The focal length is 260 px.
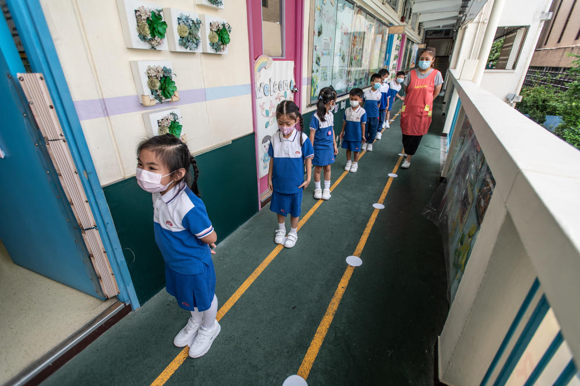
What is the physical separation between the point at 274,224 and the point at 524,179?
286cm

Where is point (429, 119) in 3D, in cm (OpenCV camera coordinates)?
(242, -128, 458)

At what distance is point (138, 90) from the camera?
190cm

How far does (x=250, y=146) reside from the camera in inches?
131

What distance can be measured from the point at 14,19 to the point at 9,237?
214 cm

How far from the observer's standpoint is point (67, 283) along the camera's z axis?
243 centimetres

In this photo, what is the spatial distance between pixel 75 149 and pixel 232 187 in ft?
5.31

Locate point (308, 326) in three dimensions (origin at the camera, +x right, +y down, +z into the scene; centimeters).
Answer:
(15, 109, 216)

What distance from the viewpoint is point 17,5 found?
133 cm

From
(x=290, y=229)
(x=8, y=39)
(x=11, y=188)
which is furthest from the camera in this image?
(x=290, y=229)

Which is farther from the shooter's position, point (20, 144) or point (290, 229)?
point (290, 229)

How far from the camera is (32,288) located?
7.98 ft

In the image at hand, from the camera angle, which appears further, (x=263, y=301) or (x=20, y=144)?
(x=263, y=301)

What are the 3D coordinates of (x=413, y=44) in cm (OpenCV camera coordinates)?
(759, -912, 1628)

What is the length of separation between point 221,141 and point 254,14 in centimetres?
157

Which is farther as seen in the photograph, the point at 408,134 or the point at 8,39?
the point at 408,134

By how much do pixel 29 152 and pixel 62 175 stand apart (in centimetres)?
29

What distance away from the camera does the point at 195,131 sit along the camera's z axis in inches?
98.0

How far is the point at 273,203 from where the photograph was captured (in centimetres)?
297

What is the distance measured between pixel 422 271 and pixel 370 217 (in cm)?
112

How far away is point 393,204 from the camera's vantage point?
408cm

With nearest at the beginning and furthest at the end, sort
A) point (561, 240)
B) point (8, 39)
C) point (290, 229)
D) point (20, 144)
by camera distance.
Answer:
point (561, 240)
point (8, 39)
point (20, 144)
point (290, 229)

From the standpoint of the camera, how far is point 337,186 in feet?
15.3
